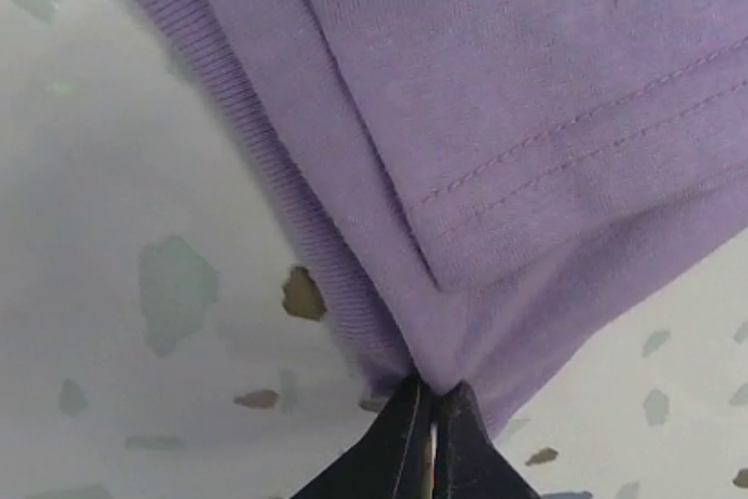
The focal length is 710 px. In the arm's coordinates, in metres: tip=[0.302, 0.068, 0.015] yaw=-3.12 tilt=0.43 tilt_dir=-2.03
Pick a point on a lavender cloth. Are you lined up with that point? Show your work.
Lavender cloth: pixel (540, 64)
Where the gripper would land: (432, 378)
Error right in the image ≈ 0.019 m
Error up in the image ≈ 0.067 m
Image right, in the arm's axes = (cos(yaw), sin(yaw)) = (cos(-3.12), sin(-3.12)) = (-1.000, -0.022)
Image up, in the arm's axes = (-sin(yaw), cos(yaw)) = (0.022, -1.000)
Move = error right · image right + error up · image up = 0.019 · (-1.000, -0.022) + 0.067 · (0.022, -1.000) = (-0.018, -0.067) m
Goal = tip + move = (0.302, 0.068) + (-0.018, -0.067) = (0.284, 0.001) m
Length of the move = √((-0.018)² + (-0.067)²) = 0.069 m
Lined up (within 0.02 m)? 0.069 ≥ 0.02, so no
